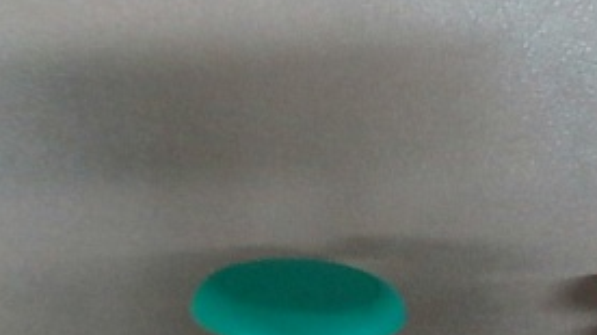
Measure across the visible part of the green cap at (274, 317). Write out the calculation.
Actual span ≈ 3.8 cm
Endpoints: (193, 317), (403, 317)
Span in pixels = 403 - 193 = 210 px
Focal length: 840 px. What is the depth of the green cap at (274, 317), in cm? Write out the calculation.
Depth = focal length * actual span / span in pixels = 840 * 3.8 / 210 = 15.2 cm
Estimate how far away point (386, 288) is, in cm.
16.2
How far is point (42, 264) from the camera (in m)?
0.188
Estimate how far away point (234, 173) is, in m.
0.182
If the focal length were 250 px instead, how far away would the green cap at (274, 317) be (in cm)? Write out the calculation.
Depth = focal length * actual span / span in pixels = 250 * 3.8 / 210 = 4.5 cm
